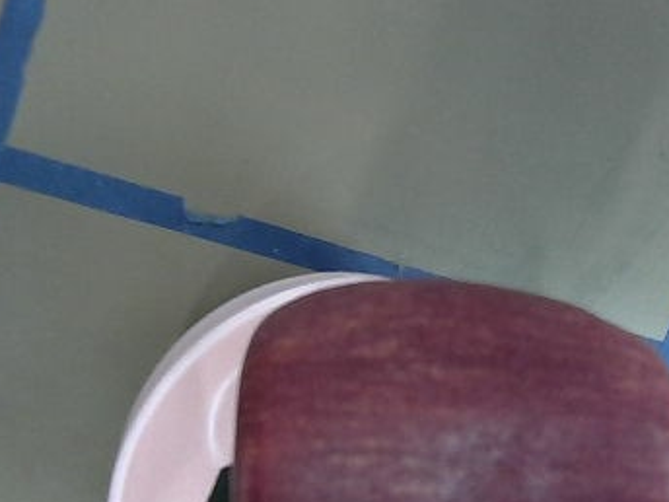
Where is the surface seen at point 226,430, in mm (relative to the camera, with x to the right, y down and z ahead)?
(-32, 54, 272)

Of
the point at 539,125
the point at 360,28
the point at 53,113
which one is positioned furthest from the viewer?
the point at 539,125

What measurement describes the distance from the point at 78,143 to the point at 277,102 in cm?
5.6

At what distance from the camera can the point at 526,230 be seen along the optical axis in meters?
0.301

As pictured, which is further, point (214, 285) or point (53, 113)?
point (214, 285)

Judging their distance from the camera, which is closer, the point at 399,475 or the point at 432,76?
the point at 399,475

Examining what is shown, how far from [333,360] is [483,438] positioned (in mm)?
23

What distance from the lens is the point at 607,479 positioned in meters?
0.112

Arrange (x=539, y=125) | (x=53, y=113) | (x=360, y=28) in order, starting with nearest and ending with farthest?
(x=53, y=113) → (x=360, y=28) → (x=539, y=125)

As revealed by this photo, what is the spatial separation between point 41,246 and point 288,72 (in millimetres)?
84

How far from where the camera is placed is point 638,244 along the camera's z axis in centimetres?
31.6

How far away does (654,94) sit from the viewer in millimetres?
305

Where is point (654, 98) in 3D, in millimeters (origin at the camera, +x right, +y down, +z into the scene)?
(108, -52, 305)

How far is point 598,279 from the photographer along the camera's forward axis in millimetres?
314

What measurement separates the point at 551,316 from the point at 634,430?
0.85 inches

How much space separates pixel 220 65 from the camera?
259 millimetres

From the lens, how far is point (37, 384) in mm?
263

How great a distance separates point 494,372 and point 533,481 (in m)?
0.015

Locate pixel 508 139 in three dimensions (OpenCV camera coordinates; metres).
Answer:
(0.056, -0.036, 0.292)

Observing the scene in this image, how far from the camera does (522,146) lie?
0.964 feet

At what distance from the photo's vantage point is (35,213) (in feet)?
0.830

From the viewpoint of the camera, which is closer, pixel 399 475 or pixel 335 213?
pixel 399 475

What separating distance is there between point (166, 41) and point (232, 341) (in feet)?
0.277
